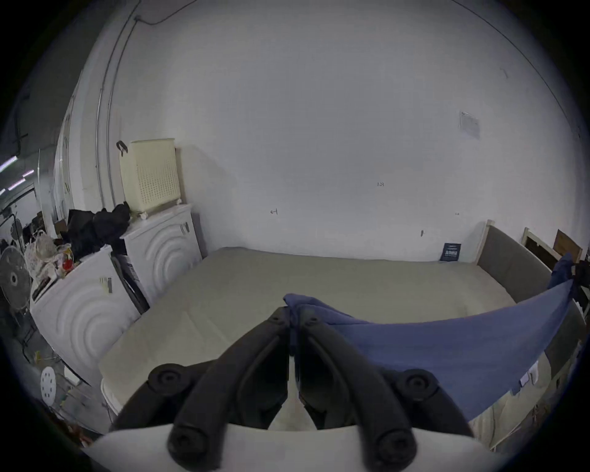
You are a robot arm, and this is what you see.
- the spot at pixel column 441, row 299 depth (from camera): 62.4 centimeters
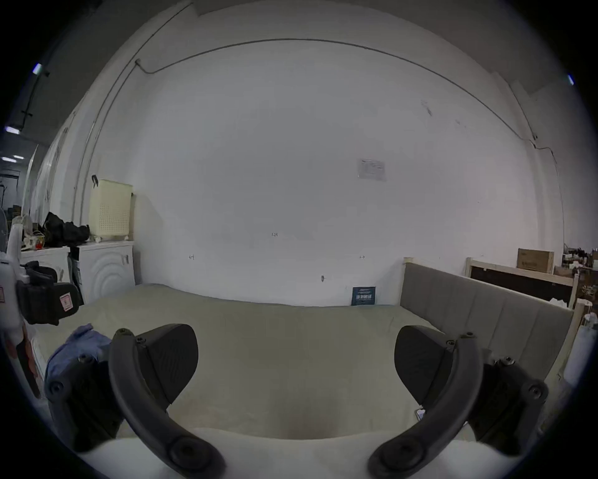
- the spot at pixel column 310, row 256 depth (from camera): 117.3 centimeters
